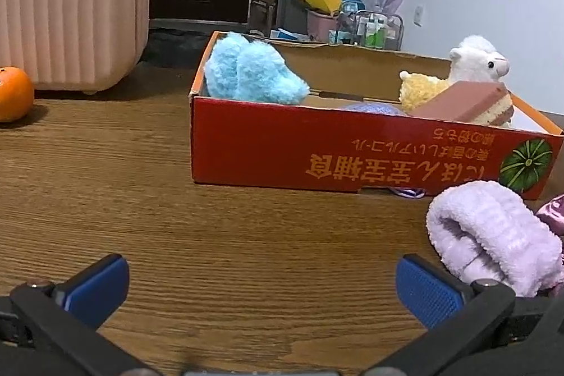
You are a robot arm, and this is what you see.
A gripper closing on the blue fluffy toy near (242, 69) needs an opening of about 43 millimetres.
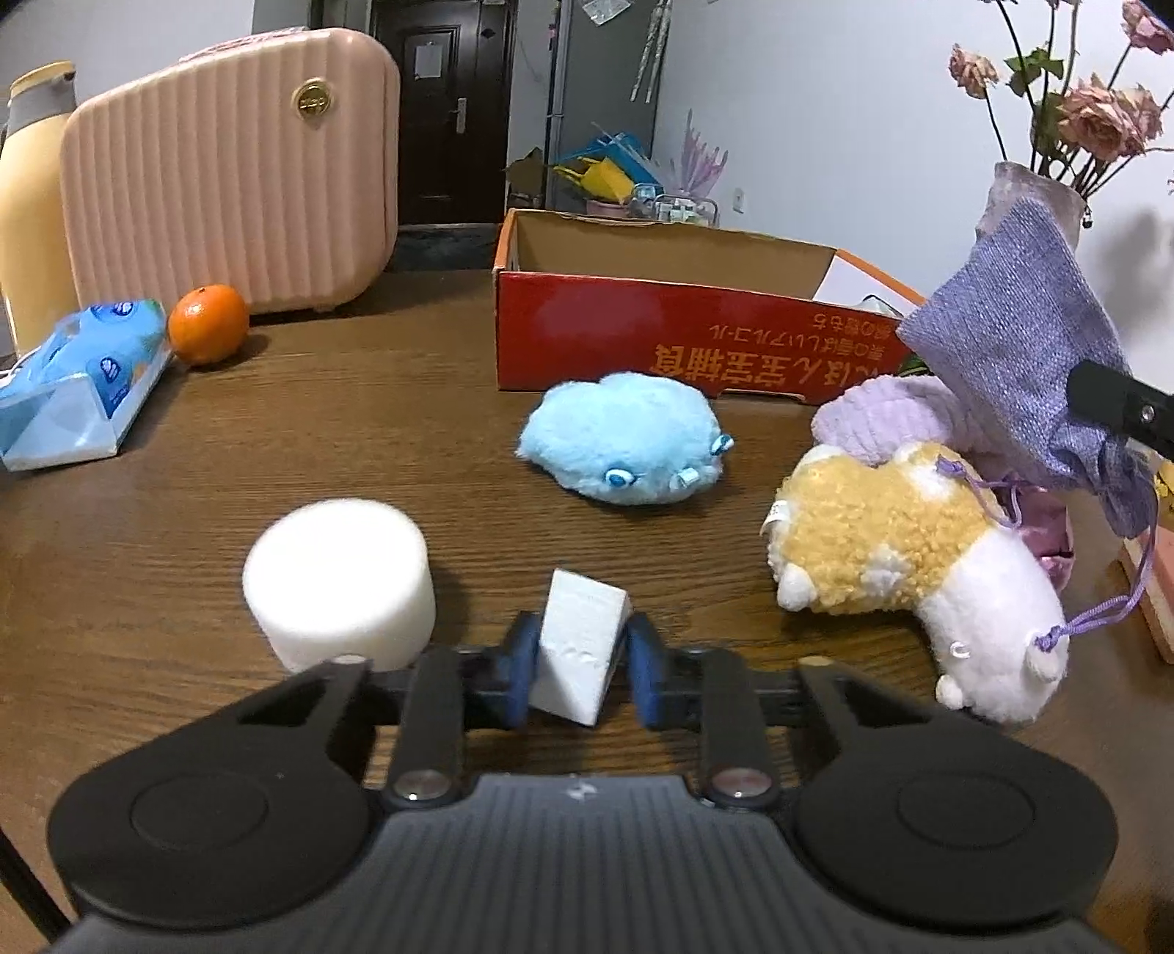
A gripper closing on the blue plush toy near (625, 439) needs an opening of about 83 millimetres.
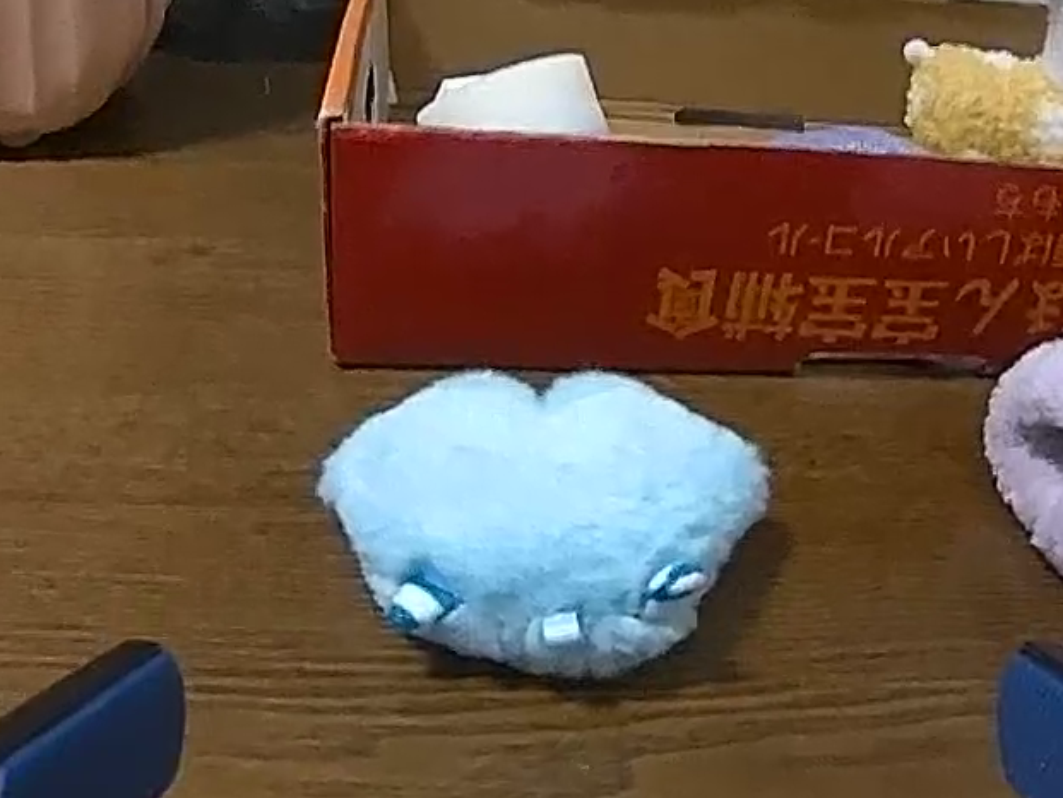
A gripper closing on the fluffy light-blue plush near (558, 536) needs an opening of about 84 millimetres.
